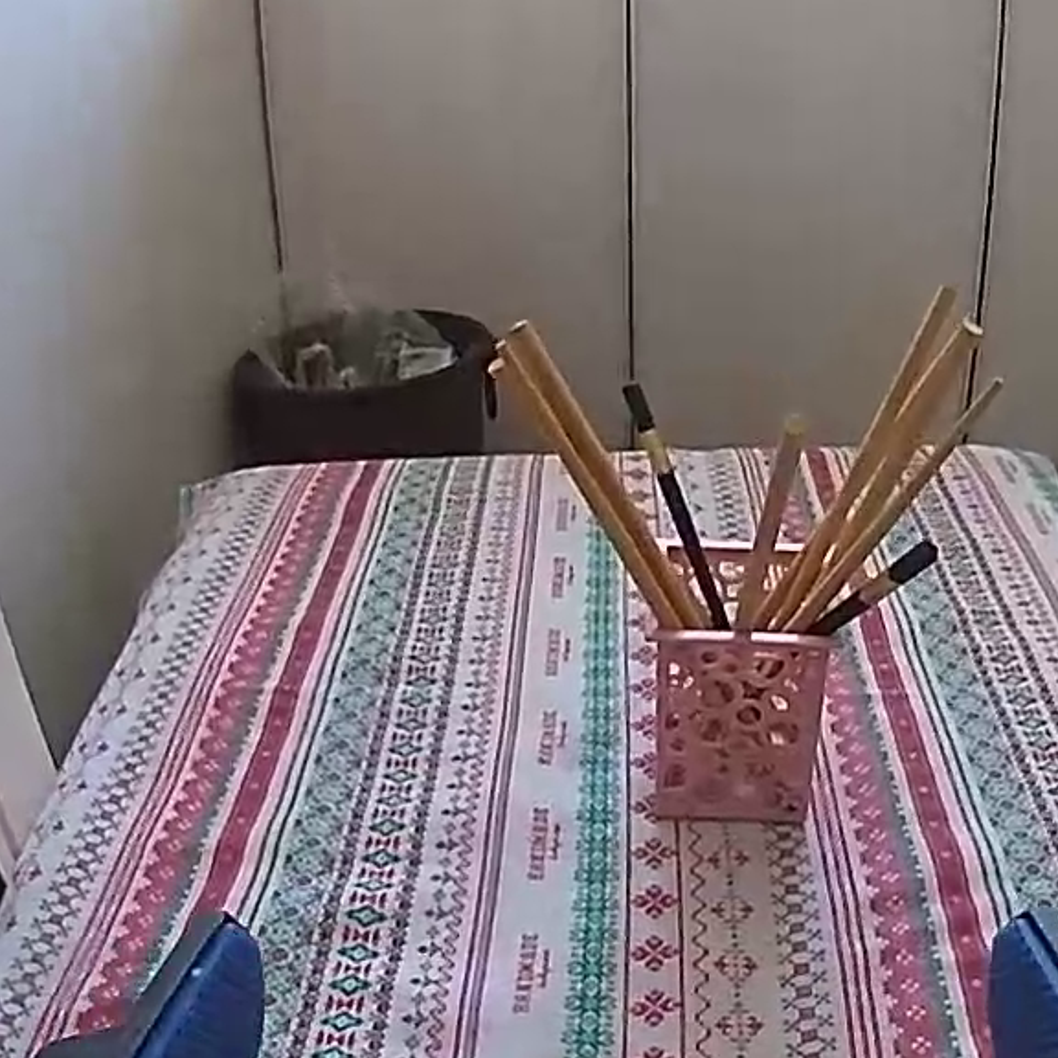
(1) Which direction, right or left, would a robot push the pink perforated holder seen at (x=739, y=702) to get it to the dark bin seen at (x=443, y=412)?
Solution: Left
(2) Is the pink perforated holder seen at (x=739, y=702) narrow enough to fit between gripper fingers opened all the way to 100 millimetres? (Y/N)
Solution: Y
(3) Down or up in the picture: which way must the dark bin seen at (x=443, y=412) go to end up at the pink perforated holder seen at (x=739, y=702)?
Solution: Down
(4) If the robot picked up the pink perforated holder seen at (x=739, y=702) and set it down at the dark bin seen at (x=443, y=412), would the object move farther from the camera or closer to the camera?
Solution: Farther
